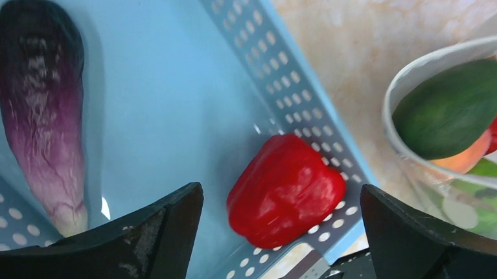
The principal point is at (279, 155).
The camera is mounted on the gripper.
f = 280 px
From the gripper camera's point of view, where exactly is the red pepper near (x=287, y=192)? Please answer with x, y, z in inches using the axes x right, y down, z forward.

[0.2, 1.0, 7.9]

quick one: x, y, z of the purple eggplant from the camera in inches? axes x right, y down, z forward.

[-5.6, -2.7, 6.5]

